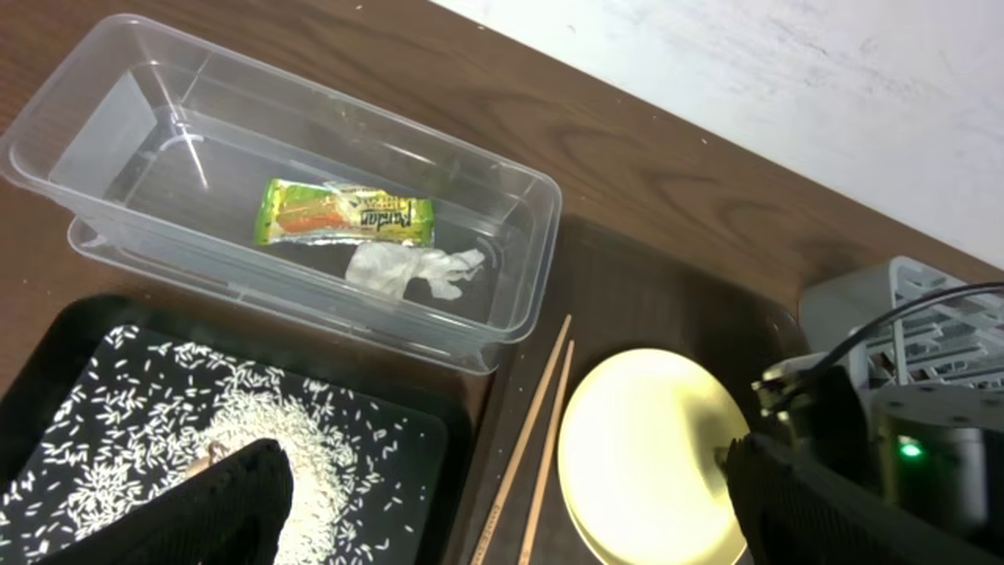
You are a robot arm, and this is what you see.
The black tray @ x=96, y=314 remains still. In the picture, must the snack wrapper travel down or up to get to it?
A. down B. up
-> A
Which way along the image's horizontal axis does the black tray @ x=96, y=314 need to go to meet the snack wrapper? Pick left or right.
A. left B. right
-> B
